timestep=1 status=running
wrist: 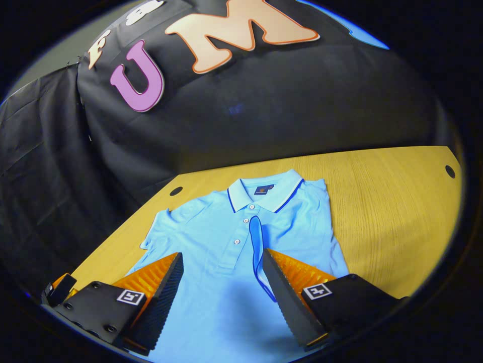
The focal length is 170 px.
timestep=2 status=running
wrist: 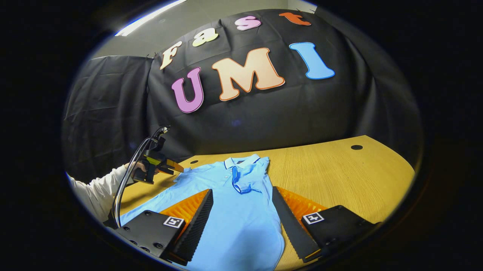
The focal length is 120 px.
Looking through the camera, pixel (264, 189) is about 272 mm away.
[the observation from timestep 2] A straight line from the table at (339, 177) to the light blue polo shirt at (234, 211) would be 283 mm long.
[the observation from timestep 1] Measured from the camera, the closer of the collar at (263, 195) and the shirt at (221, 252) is the shirt.
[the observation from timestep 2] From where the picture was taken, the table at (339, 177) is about 221 mm away.
